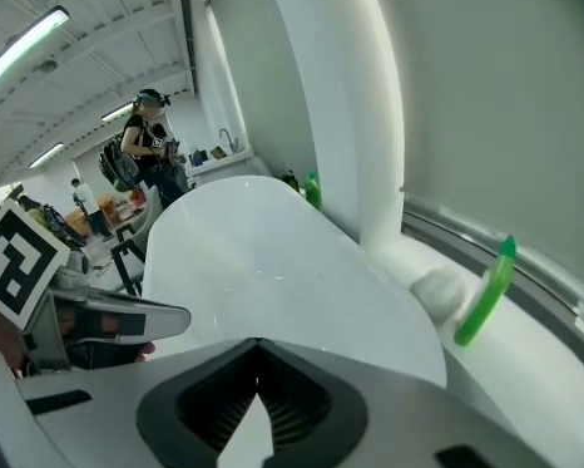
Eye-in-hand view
distance between point [177, 318] and point [245, 304] (meters):
0.805
larger camera distance point [288, 417] or point [227, 318]:
point [227, 318]
measured depth of point [402, 223] (meters):
0.672
point [273, 122] depth (from camera) (meters):
1.147
nearer the camera, point [245, 304] or point [177, 318]:
point [177, 318]
lens-to-point [354, 93] distance (meters):
0.393
